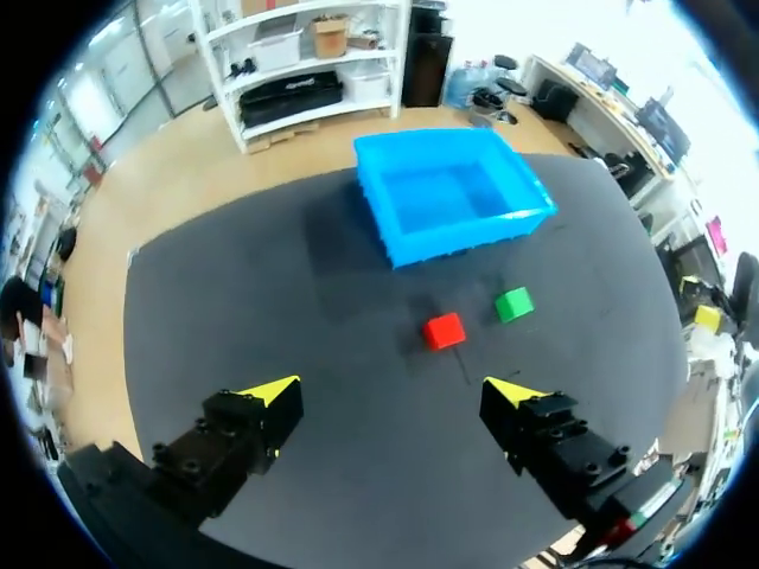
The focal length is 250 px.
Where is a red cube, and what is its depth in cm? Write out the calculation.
Pixel: (444, 331)
Edges: (438, 316), (448, 347)
Span in pixels = √((448 - 438)² + (347 - 316)²) = 33 px
Real span ≈ 3.2 cm
Distance = focal length · real span / span in pixels = 250 · 3.2 / 33 = 24.2 cm
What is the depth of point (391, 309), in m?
0.27
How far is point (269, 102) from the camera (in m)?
1.11
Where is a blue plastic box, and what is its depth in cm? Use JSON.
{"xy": [446, 190], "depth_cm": 33.6}
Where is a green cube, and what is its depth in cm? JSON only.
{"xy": [515, 302], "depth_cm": 25.4}
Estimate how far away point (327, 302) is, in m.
0.27
